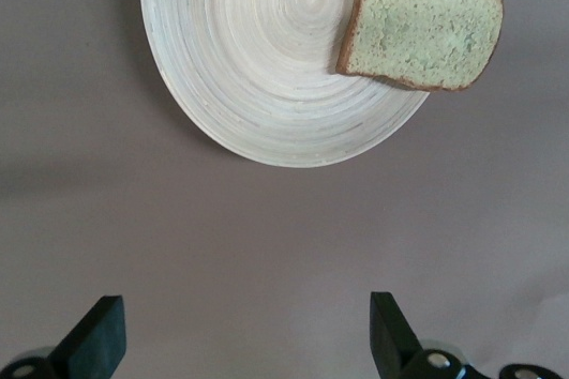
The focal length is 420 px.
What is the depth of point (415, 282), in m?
0.580
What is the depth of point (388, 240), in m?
0.532
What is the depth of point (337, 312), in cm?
54.5
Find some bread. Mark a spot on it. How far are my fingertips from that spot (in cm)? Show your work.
Where the fingertips would meet: pixel (249, 301), depth ≈ 16.4 cm
Bread: pixel (425, 19), depth ≈ 38.3 cm
Ahead = object depth - fingertip depth = 38.3 - 16.4 = 21.9 cm
Right of the fingertips ≈ 15.0 cm
Down from the fingertips ≈ -17.8 cm
Straight-line distance = √(ahead² + right² + down²) = √(21.9² + 15.0² + (-17.8)²) = 32.0 cm
